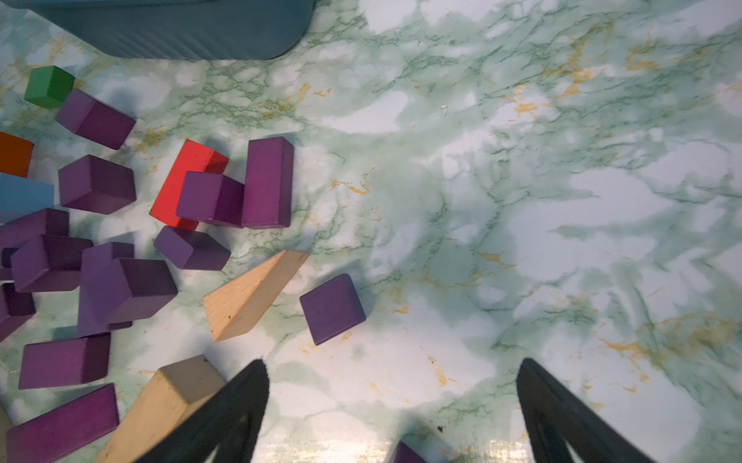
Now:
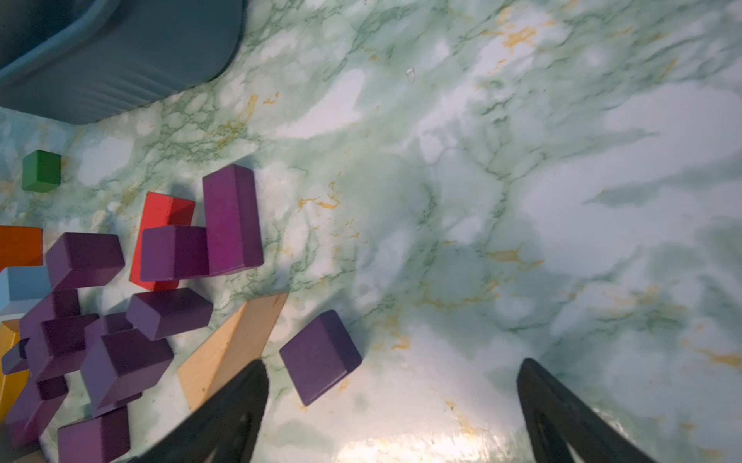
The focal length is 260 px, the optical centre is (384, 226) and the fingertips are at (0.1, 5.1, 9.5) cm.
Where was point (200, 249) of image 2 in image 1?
[236, 201]
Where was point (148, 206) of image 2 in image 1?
[185, 151]
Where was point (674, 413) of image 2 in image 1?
[581, 378]
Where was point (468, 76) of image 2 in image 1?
[486, 124]
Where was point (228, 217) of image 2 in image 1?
[269, 180]
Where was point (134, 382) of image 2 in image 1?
[139, 307]
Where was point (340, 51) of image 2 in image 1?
[391, 74]
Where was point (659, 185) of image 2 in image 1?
[595, 230]
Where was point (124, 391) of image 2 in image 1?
[124, 314]
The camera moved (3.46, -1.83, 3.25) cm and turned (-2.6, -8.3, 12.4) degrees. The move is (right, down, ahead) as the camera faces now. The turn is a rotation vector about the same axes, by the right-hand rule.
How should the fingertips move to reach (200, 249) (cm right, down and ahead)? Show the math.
In image 1: (236, 201)
Lens distortion: small
Corrected for the turn = (236, 201) rotated by (2.6, 8.3, -12.4) degrees = (279, 218)
Shift in x = 279 - 200 = 79 px
Pixels from centre = 279 - 384 = -105 px
Depth = (focal length * move right - pixels from centre * move ahead) / shift = (260 * 3.46 - (-105) * 3.25) / 79 = (899.6 - (-341.25)) / 79 = 1240.85 / 79 = 15.7 cm
Right of the camera = (x - centre x) * depth / focal length = (200 - 384) * 15.7 / 260 = -11.1 cm
Down from the camera = (y - centre y) * depth / focal length = (249 - 226) * 15.7 / 260 = 1.4 cm
Offset = (right, down, depth) - fingertips = (-11.1, 1.4, 15.7) - (0.1, 5.1, 9.5) = (-11.2, -3.7, 6.2) cm
Between the fingers? no
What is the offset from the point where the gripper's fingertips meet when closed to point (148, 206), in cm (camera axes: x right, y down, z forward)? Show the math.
In image 1: (185, 151)
Lens distortion: small
Corrected for the turn = (185, 151) rotated by (2.6, 8.3, -12.4) degrees = (226, 183)
Shift in x = 226 - 148 = 78 px
Pixels from centre = 226 - 384 = -158 px
Depth = (focal length * move right - pixels from centre * move ahead) / shift = (260 * 3.46 - (-158) * 3.25) / 78 = (899.6 - (-513.5)) / 78 = 1413.1 / 78 = 18.1 cm
Right of the camera: about -16.6 cm
Down from the camera: about -1.3 cm
Offset = (right, down, depth) - fingertips = (-16.6, -1.3, 18.1) - (0.1, 5.1, 9.5) = (-16.7, -6.4, 8.6) cm
Between the fingers? no
